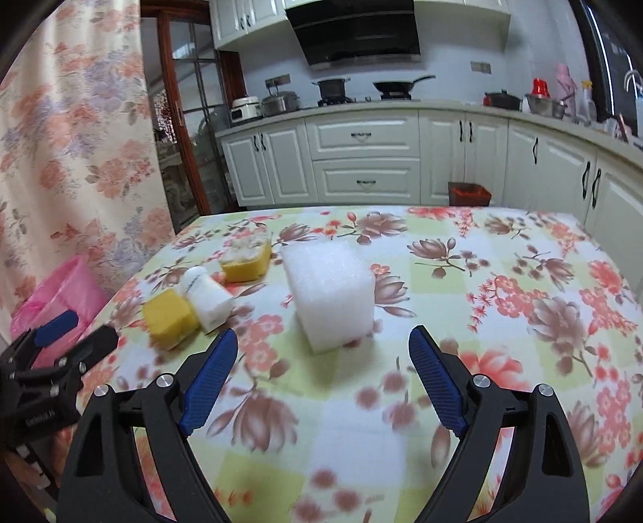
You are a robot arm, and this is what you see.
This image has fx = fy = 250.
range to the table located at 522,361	13.6 cm.
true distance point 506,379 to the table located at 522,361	2.3 cm.
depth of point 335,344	18.1 cm.
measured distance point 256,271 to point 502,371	25.9 cm.
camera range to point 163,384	6.4 cm.
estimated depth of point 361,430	13.1 cm.
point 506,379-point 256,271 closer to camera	Point 506,379.
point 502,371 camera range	13.7 cm.
